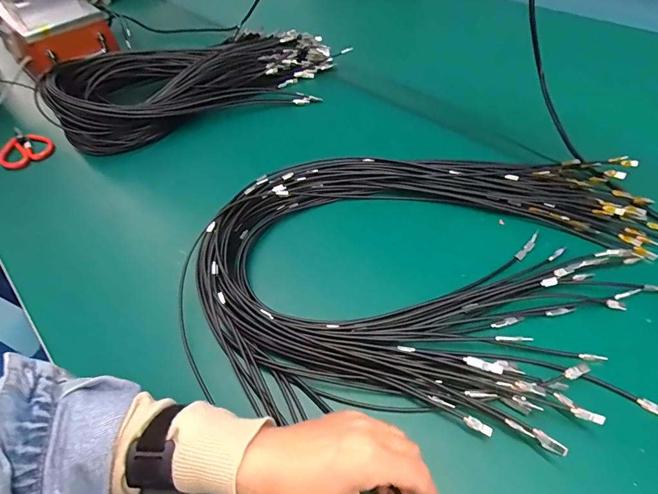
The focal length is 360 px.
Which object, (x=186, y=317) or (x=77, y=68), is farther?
(x=77, y=68)

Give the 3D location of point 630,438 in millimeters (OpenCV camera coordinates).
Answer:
(262, 166, 313)

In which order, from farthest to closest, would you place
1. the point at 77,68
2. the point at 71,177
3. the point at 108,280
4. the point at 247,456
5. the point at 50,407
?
the point at 108,280 > the point at 71,177 > the point at 77,68 > the point at 50,407 > the point at 247,456

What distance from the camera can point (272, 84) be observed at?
70.5 centimetres

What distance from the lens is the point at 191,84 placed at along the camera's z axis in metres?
0.642

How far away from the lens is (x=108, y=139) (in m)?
0.585

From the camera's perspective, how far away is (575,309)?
38.6cm

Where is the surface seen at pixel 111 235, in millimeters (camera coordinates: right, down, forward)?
(-649, -34, 1073)

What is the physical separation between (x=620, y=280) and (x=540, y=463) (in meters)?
0.225

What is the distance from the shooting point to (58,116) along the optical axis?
2.026 feet

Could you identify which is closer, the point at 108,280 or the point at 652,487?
the point at 652,487

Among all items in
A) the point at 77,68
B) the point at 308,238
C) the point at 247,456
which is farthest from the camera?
the point at 77,68

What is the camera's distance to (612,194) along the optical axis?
470mm

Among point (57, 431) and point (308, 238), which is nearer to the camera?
point (57, 431)

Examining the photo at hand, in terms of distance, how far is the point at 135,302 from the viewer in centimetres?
137.7

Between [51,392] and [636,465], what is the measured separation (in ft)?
1.572

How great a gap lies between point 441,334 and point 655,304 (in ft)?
0.766

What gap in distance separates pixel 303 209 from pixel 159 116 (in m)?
0.335

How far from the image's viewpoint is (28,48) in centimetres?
68.7

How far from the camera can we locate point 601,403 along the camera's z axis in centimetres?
33.2

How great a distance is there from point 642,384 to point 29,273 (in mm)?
1549

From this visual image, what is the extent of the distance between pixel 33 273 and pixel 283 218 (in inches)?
45.97

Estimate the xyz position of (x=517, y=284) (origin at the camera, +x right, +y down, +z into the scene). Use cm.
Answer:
(20.9, 4.2, 39.8)
